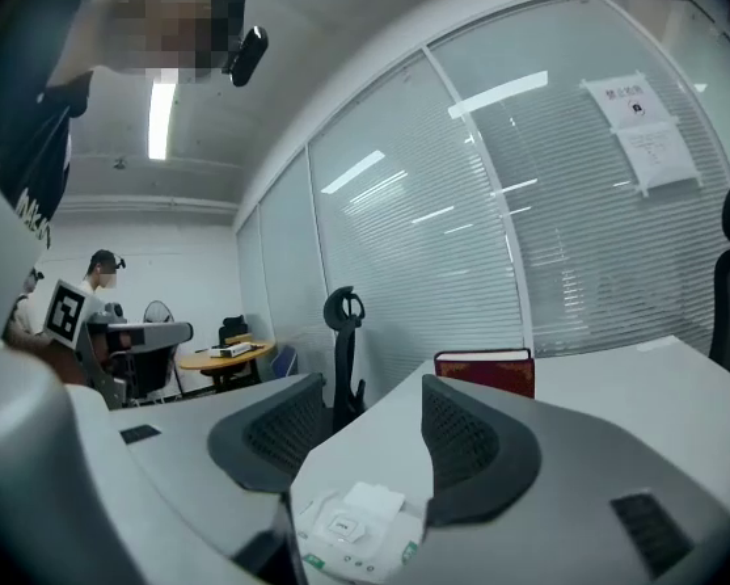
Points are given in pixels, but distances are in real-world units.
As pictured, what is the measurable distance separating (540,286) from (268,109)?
3294 millimetres

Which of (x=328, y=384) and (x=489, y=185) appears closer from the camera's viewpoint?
(x=489, y=185)

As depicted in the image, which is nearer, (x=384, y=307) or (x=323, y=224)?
(x=384, y=307)

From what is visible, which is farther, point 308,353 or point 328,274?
point 308,353

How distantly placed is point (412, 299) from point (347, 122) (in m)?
1.196

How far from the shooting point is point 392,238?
947 mm

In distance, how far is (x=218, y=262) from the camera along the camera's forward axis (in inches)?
109.99

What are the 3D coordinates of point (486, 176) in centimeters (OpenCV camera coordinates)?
(46.5, -43.9, 61.7)

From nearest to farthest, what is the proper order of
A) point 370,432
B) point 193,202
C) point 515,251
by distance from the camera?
1. point 370,432
2. point 515,251
3. point 193,202

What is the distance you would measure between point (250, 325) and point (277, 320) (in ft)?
3.522

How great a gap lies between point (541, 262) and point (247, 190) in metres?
3.205

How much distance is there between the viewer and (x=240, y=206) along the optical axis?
262.9 centimetres

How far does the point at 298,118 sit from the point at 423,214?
1.638m

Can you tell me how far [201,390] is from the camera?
7.811 ft

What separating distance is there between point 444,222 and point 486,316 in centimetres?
41.8

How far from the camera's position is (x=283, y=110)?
160.2cm

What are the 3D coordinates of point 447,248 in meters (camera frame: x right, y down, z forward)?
(0.340, -0.180, 0.772)

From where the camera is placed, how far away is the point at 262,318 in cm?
230.9

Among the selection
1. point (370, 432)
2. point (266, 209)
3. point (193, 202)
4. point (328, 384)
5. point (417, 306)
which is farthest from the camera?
point (193, 202)

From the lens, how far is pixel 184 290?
7.918 feet

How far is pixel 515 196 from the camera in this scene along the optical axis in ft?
1.849

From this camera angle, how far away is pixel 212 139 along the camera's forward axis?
6.770 feet

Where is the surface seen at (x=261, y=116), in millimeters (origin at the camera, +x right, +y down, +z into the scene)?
(-1410, -2335, 1940)
